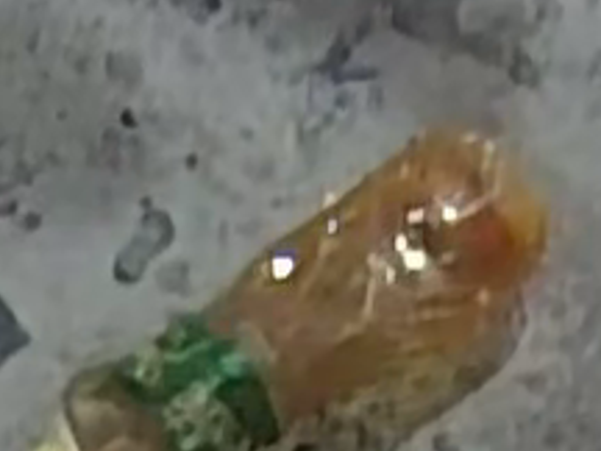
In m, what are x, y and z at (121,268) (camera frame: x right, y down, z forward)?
(-0.096, 0.023, 0.962)

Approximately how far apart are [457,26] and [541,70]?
5.6cm

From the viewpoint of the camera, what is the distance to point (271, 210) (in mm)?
992

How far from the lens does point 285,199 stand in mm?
996

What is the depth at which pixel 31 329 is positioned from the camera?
0.938 m

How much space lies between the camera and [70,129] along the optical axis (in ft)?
3.293

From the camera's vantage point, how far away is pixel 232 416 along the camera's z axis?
852 millimetres

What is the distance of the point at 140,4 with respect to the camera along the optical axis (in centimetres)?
105.1

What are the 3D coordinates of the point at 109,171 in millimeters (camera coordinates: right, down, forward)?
(-105, -30, 995)

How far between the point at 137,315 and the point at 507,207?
0.201 meters

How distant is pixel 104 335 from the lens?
94.5 centimetres

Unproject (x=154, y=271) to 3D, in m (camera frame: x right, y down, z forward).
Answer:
(-0.078, 0.025, 0.964)

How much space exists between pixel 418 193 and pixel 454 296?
57mm

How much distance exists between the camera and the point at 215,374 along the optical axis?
852 millimetres

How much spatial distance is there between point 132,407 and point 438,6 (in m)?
0.344

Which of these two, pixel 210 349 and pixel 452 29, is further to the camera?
pixel 452 29

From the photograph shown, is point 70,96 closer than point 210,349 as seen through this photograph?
No

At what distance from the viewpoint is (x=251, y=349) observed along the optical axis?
86.0 centimetres

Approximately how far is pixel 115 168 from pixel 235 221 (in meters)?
0.073

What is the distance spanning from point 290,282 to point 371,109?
6.38 inches
